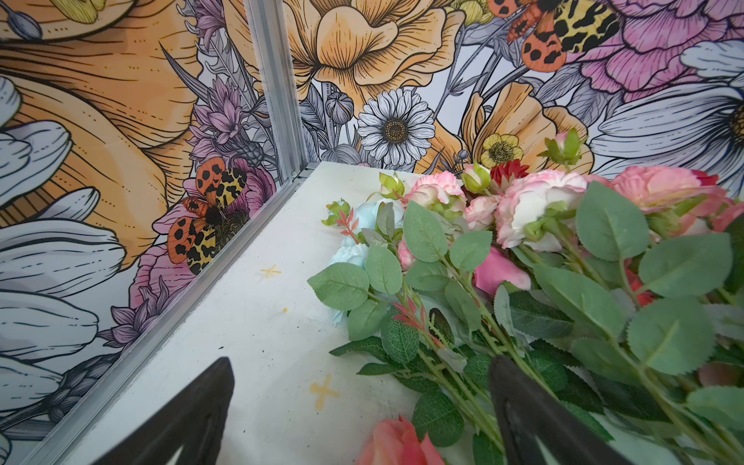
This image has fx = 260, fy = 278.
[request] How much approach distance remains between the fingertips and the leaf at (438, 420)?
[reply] approximately 1.4 in
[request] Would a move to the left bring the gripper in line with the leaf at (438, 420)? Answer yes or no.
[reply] no
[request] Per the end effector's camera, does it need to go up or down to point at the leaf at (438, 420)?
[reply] down
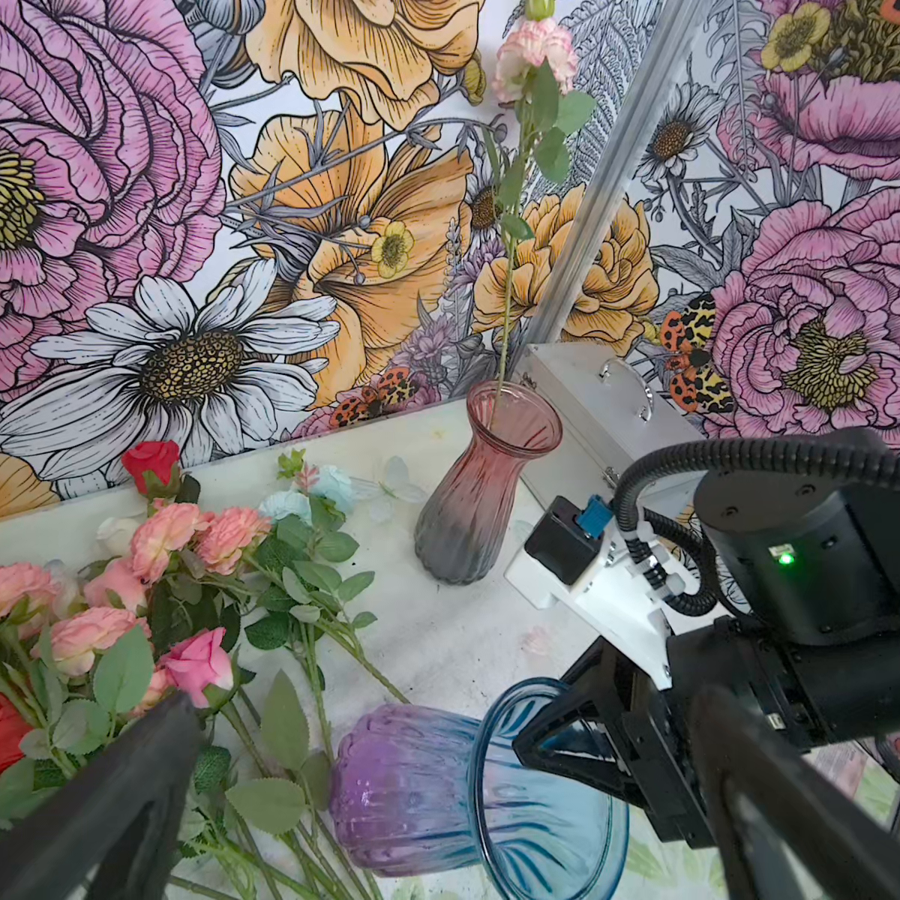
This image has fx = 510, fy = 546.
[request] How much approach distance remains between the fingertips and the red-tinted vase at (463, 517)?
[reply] approximately 15.1 in
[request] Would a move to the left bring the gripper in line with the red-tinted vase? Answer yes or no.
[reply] no
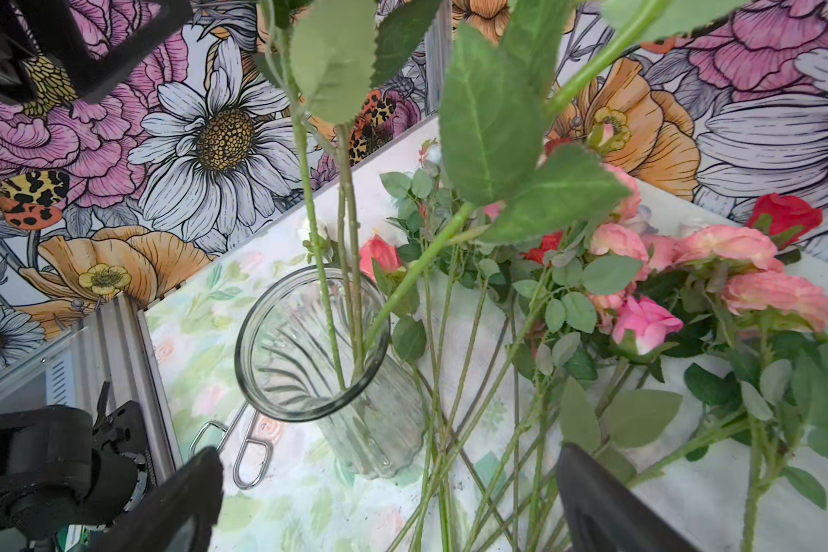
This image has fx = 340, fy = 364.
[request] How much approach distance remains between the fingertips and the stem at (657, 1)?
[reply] approximately 1.4 in
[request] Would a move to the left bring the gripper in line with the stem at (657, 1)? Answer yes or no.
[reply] no
